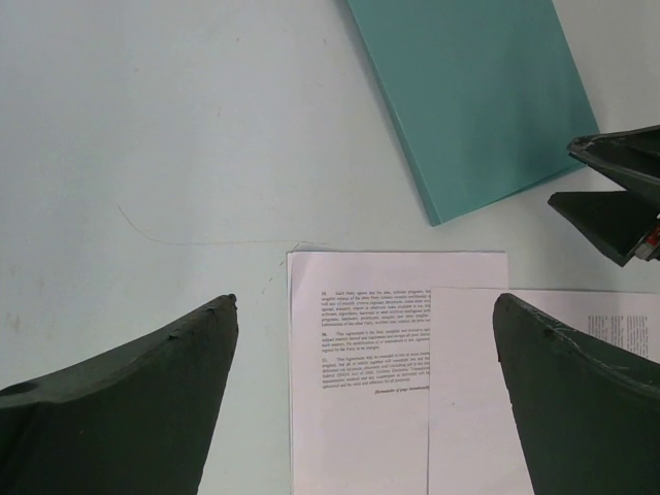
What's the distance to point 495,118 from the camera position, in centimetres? approx. 43.2 centimetres
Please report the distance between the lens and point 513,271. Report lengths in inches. approx. 16.7 inches
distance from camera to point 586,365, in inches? approx. 3.3 inches
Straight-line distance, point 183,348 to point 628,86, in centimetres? approx. 57.0 centimetres
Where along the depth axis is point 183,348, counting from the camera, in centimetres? approx. 10.9 centimetres
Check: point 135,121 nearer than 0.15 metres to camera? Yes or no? no
